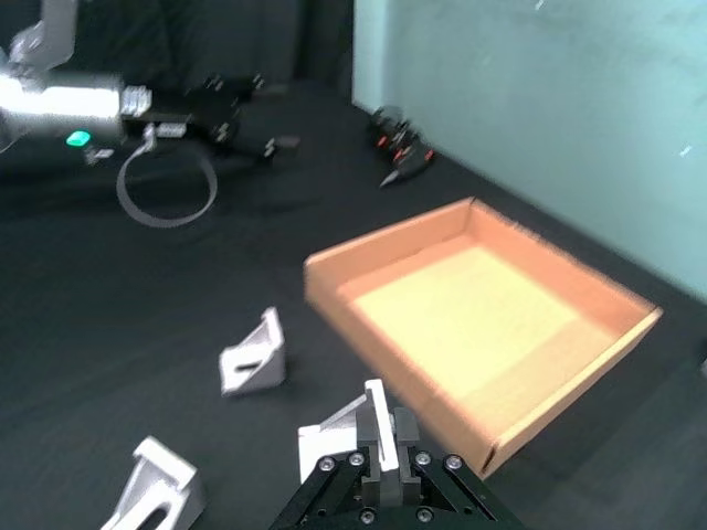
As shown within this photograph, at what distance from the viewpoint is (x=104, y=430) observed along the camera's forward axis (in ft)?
0.88

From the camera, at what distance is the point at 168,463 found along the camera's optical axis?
21.3 cm

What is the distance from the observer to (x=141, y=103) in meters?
0.37

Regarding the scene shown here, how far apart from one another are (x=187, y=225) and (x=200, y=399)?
0.22 metres

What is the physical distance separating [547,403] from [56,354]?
0.33m

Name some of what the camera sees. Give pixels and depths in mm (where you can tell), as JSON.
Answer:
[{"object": "box", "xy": [376, 330], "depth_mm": 300}, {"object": "held angle iron", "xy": [335, 438]}]

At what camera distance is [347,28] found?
972 millimetres

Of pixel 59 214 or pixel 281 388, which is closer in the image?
pixel 281 388

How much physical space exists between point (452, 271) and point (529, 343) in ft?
0.33

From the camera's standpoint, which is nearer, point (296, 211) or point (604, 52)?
point (296, 211)

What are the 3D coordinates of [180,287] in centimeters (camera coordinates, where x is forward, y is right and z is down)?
(37.6, -14.9, 1.9)

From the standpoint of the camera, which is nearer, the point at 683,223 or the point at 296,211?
the point at 296,211

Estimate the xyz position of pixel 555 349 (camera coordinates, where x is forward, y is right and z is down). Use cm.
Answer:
(35.2, 16.5, 6.8)

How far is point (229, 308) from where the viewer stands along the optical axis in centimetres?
36.1

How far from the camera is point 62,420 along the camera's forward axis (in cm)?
27.2

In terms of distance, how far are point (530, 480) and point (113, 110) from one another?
410mm

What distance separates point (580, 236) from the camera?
492 mm

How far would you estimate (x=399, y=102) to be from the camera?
44.45 inches
